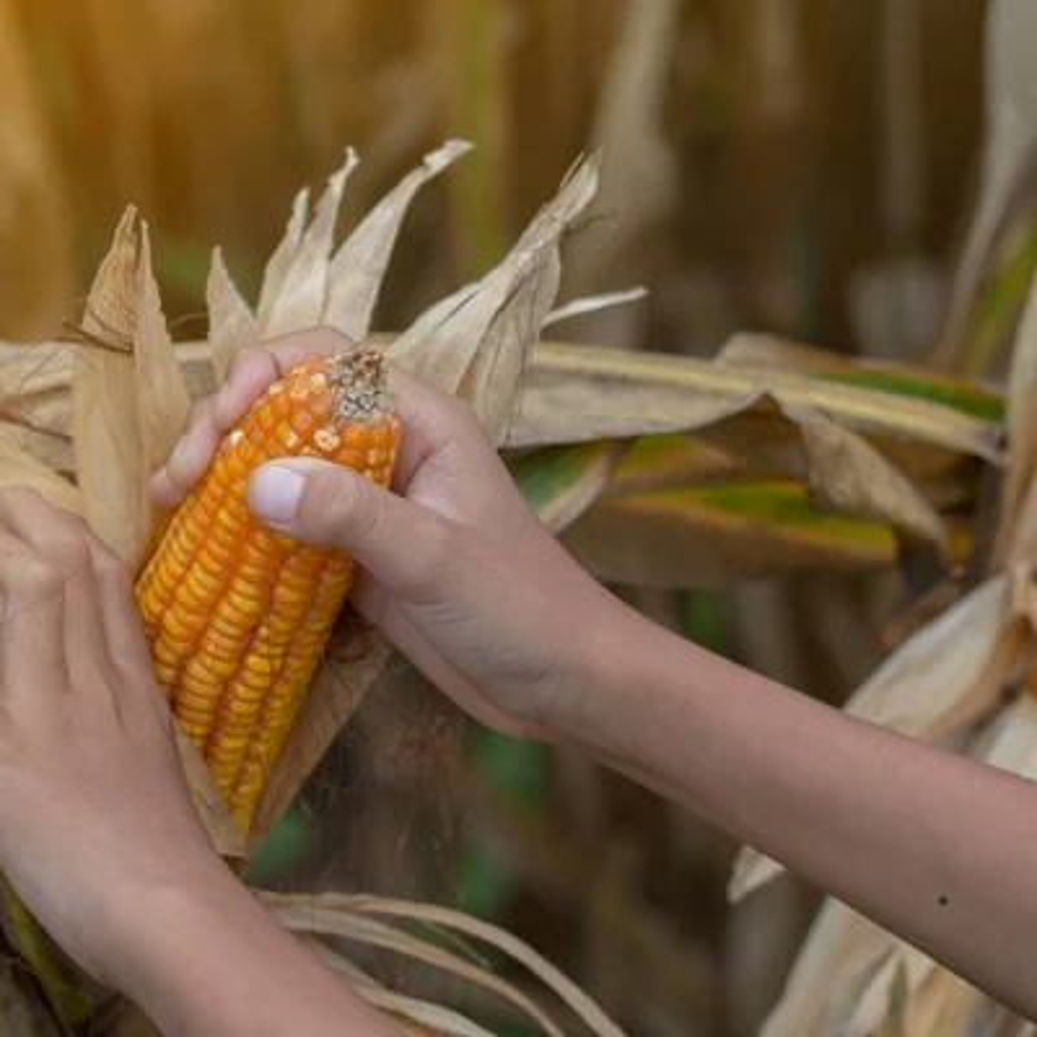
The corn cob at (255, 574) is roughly 5.6 cm across.
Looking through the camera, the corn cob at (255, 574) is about 69.6 cm away.
